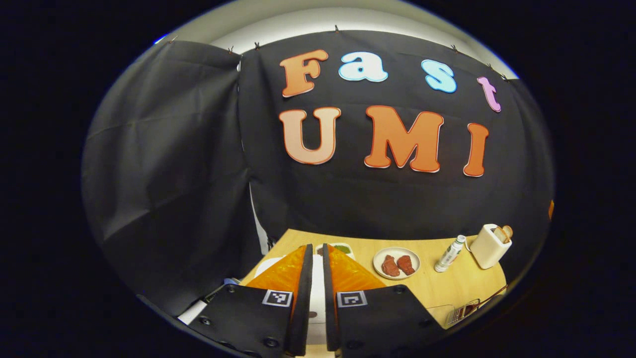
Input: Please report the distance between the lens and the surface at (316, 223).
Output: around 36.5 inches
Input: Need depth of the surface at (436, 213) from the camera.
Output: around 25.0 inches
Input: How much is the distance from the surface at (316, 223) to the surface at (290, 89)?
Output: around 34.6 inches
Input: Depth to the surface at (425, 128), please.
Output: around 21.5 inches
